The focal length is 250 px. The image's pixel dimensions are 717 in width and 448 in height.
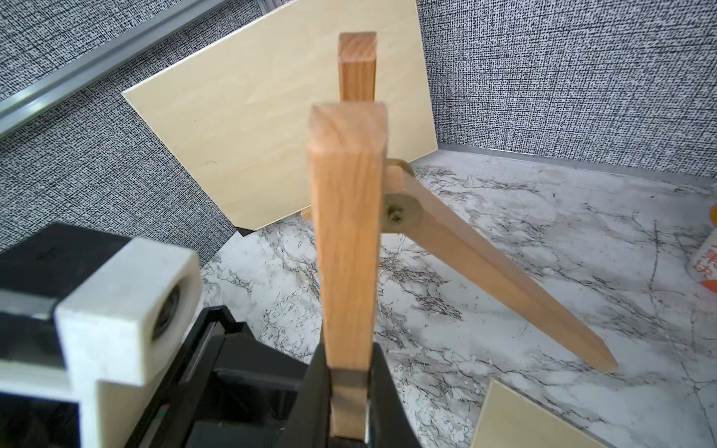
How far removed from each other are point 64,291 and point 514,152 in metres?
0.614

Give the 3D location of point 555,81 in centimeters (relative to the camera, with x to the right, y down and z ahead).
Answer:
(32.7, -20.2, 39.6)

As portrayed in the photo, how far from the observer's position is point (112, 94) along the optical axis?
48.6 centimetres

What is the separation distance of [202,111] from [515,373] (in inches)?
22.29

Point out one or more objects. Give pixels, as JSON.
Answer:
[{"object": "screwed hinge", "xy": [399, 212]}]

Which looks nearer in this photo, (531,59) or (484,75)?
(531,59)

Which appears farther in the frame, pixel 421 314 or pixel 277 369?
pixel 421 314

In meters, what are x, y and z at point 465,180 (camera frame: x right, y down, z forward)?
(0.243, -0.072, 0.522)

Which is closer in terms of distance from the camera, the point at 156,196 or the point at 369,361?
the point at 369,361

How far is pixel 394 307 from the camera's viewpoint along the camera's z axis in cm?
40.5

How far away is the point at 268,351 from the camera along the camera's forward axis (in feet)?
0.421

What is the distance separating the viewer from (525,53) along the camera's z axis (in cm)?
39.9

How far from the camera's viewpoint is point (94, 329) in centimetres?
5.9

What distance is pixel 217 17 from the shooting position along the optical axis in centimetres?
57.1

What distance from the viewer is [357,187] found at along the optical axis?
4.6 centimetres

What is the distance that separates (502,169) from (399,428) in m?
0.553

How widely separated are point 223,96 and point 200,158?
0.114 meters

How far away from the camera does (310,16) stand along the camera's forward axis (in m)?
0.364
